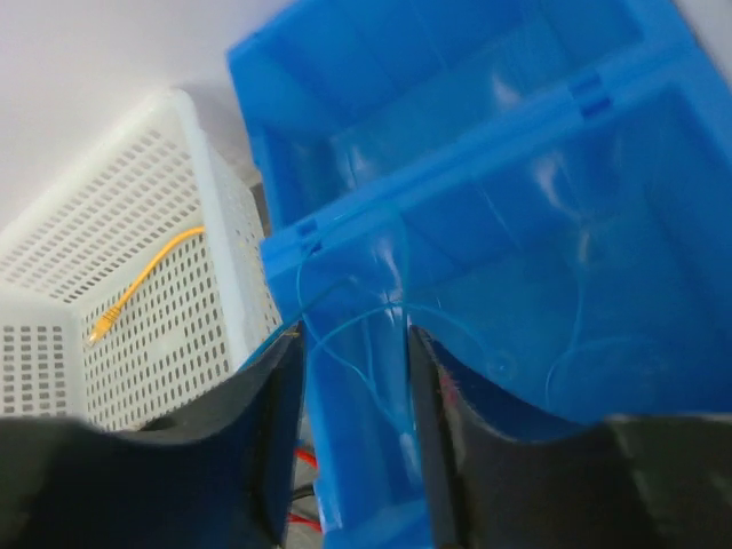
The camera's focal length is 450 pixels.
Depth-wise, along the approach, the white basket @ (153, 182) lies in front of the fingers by 22.9 cm.
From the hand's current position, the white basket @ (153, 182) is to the left.
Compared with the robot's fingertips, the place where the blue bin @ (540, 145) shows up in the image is higher.
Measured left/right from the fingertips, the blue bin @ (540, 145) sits 7.3 cm to the right.
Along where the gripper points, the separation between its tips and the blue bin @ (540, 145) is 7.2 cm.
